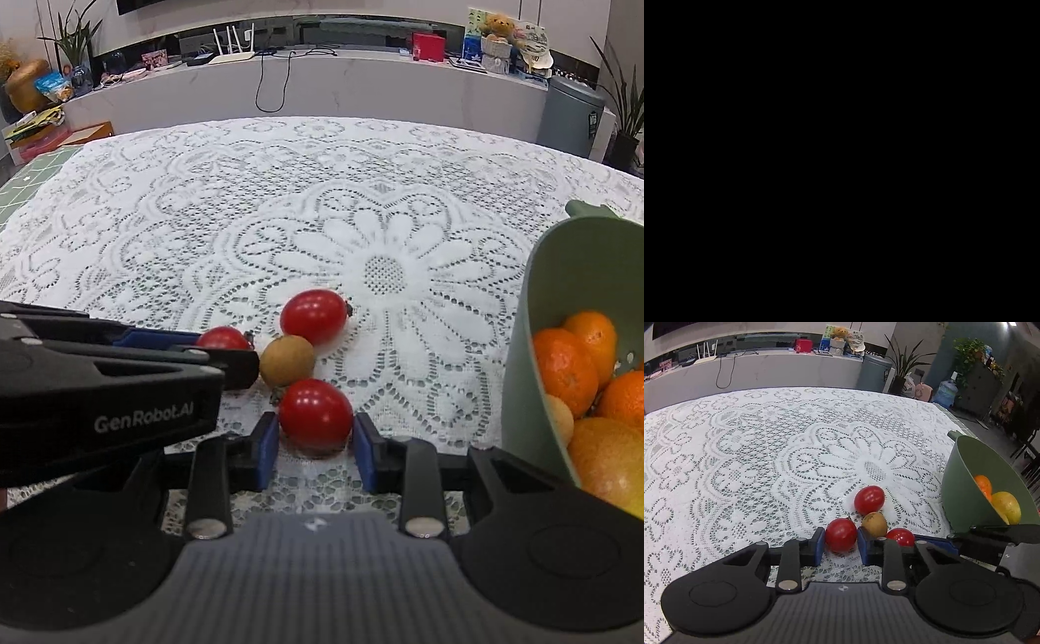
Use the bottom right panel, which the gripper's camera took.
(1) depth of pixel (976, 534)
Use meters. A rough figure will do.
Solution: Its depth is about 0.13 m.
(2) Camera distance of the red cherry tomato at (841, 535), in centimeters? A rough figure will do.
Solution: 15 cm.
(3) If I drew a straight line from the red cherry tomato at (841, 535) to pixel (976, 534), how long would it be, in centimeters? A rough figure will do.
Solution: approx 13 cm
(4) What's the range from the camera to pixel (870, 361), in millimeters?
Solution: Its depth is about 1275 mm.
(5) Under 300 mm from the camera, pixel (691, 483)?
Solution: yes
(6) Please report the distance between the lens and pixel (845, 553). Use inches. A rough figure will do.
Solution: 6 in, roughly.
